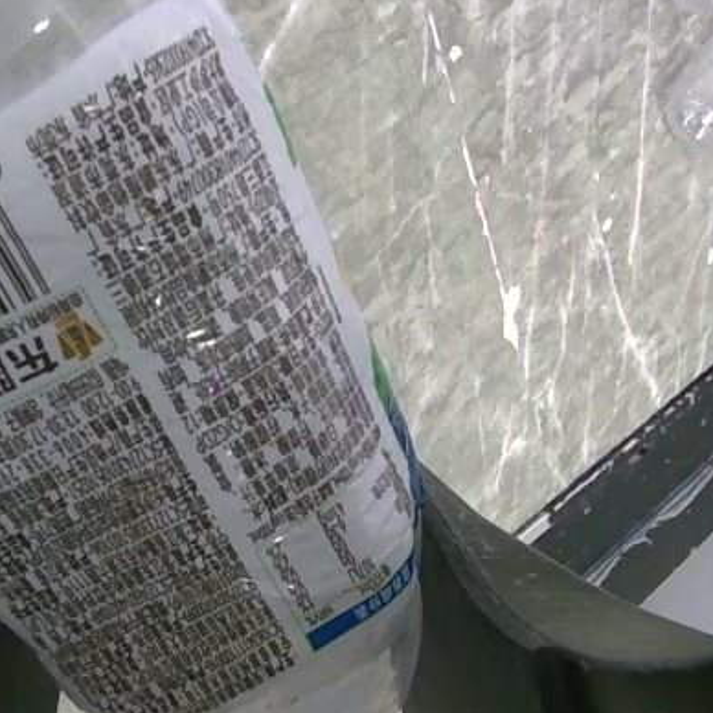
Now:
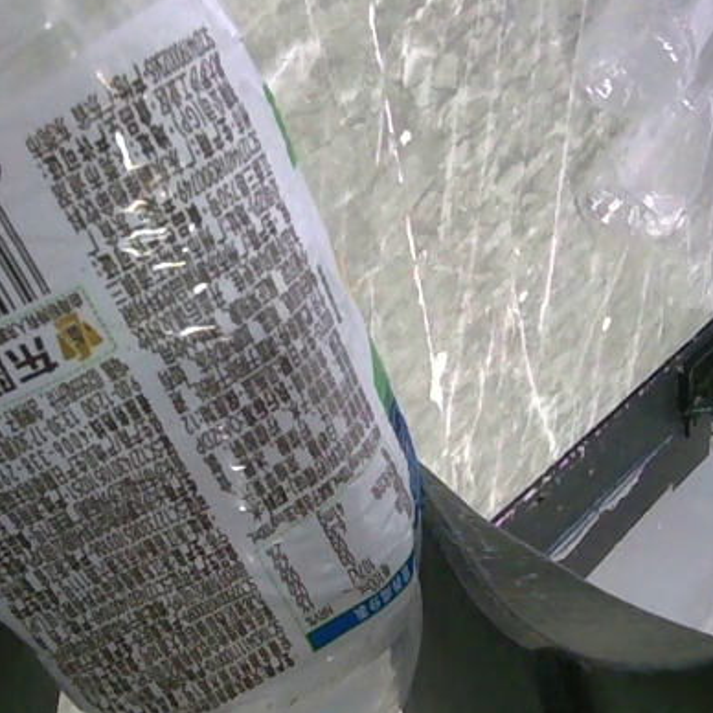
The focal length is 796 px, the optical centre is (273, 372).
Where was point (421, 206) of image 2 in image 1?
[479, 128]
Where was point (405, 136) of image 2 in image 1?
[454, 52]
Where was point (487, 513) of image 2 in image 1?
[581, 465]
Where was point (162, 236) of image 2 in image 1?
moved
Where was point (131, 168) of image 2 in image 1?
moved
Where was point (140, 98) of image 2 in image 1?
moved
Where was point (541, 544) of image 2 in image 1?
[647, 501]
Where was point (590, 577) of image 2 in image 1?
[711, 540]
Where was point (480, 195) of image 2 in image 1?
[548, 114]
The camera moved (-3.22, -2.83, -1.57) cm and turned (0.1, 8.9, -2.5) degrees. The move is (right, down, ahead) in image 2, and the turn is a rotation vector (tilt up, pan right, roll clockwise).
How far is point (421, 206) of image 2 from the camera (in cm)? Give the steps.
Match in image 1: (479, 128)
Lens distortion: small
With the camera's turn undone = (479, 128) rotated by (-0.1, -8.9, 2.5) degrees = (361, 143)
Parallax in y = 143 - 206 = -63 px
Pixels from centre = 143 - 372 = -229 px
Depth = (focal length * move down - pixels from centre * move ahead) / parallax = (796 * (-2.83) - (-229) * (-1.57)) / (-63) = (-2252.68 - 359.53) / (-63) = -2612.21 / (-63) = 41.5 cm
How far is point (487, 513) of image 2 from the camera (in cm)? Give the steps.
Match in image 1: (581, 465)
Lens distortion: small
With the camera's turn undone = (581, 465) rotated by (-0.1, -8.9, 2.5) degrees = (442, 472)
Parallax in x = 442 - 487 = -45 px
Pixels from centre = 442 - 273 = 169 px
Depth = (focal length * move right - pixels from centre * move ahead) / parallax = (796 * (-3.22) - 169 * (-1.57)) / (-45) = (-2563.12 - (-265.33)) / (-45) = -2297.79 / (-45) = 51.1 cm
